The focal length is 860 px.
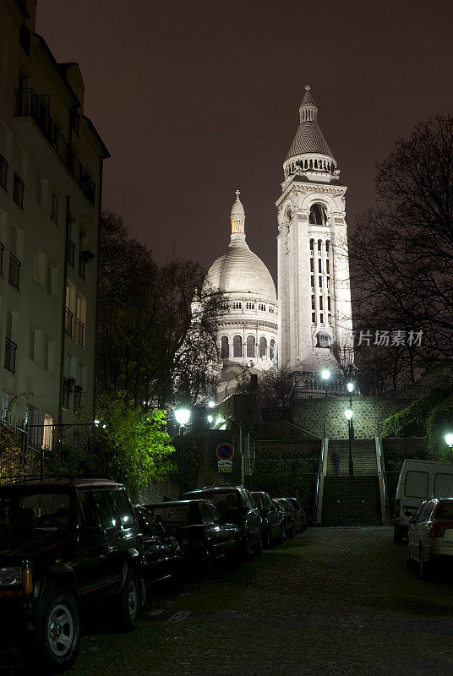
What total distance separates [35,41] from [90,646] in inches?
813

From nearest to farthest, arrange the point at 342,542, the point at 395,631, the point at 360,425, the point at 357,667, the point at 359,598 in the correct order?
the point at 357,667 < the point at 395,631 < the point at 359,598 < the point at 342,542 < the point at 360,425

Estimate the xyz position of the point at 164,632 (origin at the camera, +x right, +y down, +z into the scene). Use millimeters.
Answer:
(-680, 3224, 9461)

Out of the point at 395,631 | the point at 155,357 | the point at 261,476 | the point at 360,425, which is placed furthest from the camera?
the point at 360,425

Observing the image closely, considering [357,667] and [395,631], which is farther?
[395,631]

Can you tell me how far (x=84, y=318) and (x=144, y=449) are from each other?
7.49m

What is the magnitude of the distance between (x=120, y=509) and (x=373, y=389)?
6004 centimetres

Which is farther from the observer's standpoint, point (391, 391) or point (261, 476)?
point (391, 391)

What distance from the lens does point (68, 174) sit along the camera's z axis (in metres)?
27.3

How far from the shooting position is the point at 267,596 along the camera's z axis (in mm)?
12312

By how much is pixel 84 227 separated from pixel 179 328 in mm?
9123

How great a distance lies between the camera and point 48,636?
24.5 ft

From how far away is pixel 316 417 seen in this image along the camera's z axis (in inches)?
2285

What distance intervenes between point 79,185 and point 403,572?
1778 cm

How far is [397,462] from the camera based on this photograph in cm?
4700

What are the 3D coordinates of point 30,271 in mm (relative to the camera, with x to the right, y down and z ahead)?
(-5621, -1906, 24828)

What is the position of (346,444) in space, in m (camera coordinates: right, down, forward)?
(7.18, 6.37, 51.88)

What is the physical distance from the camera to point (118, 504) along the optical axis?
33.6 feet

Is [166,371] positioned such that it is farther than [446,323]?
Yes

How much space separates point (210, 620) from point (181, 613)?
78 centimetres

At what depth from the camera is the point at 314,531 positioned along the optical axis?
3117 centimetres

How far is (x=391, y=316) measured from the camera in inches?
982

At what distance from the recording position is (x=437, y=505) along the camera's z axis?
1445 cm
